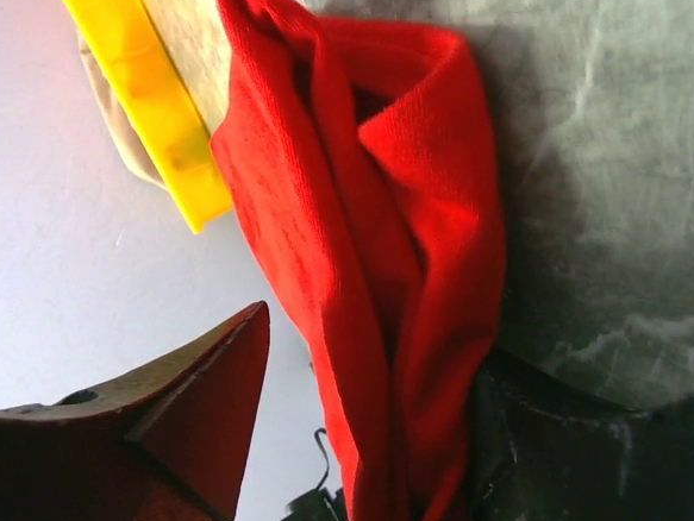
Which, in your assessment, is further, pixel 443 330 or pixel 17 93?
pixel 17 93

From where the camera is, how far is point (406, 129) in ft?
0.255

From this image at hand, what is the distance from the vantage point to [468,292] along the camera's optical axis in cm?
8.8

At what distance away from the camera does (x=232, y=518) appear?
11.3 cm

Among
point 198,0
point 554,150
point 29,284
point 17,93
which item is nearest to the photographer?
point 554,150

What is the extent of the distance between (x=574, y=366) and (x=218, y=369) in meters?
0.075

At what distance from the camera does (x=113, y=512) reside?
2.57 inches

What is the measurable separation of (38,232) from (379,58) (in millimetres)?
731

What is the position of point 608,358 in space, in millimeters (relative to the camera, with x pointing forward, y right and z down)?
(85, 49, 18)

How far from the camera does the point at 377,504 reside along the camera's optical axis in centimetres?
10.2

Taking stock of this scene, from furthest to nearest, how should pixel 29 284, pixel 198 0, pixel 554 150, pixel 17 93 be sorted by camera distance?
1. pixel 29 284
2. pixel 17 93
3. pixel 198 0
4. pixel 554 150

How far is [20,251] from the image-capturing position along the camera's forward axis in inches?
26.39

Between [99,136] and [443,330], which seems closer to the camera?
[443,330]

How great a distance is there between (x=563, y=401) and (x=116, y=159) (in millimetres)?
736

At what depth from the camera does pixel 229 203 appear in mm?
537

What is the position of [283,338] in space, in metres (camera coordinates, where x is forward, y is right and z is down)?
(0.831, -0.110, 0.137)

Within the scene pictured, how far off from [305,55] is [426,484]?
94 millimetres

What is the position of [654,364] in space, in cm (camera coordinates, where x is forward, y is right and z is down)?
(7.5, 5.1, 1.7)

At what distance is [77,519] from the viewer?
59 millimetres

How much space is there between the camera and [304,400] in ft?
2.868

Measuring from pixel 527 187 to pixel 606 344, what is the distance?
32mm

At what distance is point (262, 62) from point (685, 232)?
78 millimetres
